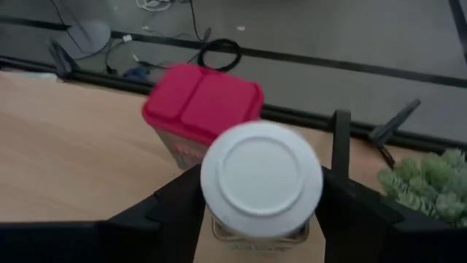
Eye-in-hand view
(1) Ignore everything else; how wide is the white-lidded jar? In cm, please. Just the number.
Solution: 4.1
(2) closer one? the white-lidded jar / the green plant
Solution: white-lidded jar
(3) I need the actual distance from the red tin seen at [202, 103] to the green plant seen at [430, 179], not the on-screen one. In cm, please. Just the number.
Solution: 23.4
